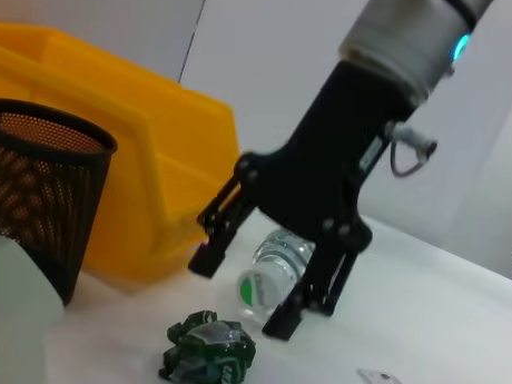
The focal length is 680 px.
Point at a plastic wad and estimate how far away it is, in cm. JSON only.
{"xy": [208, 353], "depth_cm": 37.1}
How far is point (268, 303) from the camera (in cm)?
46.0
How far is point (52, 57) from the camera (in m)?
0.58
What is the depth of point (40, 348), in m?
0.27
